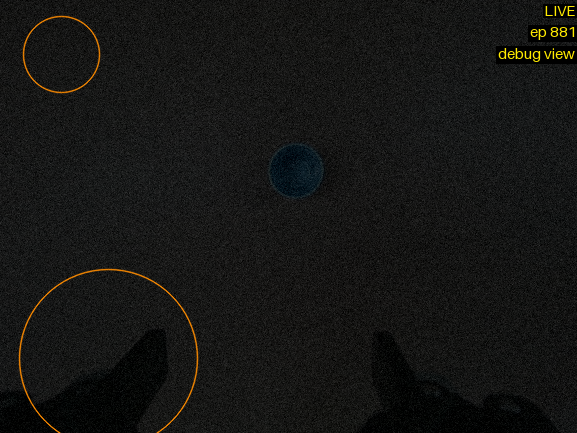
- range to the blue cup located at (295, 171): 58.5 centimetres.
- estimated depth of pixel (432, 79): 58.5 centimetres.
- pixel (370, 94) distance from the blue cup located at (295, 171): 18.0 centimetres.
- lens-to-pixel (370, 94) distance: 58.7 centimetres.
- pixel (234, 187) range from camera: 60.3 centimetres.
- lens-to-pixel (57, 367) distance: 63.5 centimetres.
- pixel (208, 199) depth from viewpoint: 60.5 centimetres.
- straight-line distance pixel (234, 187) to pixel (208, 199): 4.9 centimetres.
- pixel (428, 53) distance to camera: 58.1 centimetres.
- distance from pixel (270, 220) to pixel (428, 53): 38.8 centimetres.
